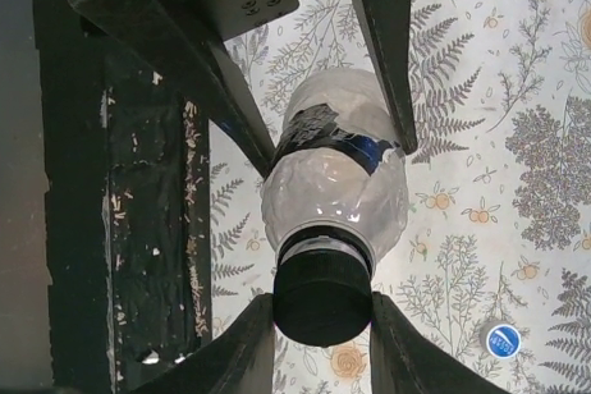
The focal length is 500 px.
To drag the black round plastic cap at pixel (324, 296) away from the small blue round cap at pixel (503, 340), should I pull it rightward in the picture?
(a) yes (b) no
b
Suppose a tracker confused the two and placed the small blue round cap at pixel (503, 340) at the black round plastic cap at pixel (324, 296)'s location. In the image, is its error toward the right or left?
(a) left (b) right
a
Suppose someone insists the black round plastic cap at pixel (324, 296) is not closer to the camera than the small blue round cap at pixel (503, 340). Are they right or wrong?
(a) wrong (b) right
a
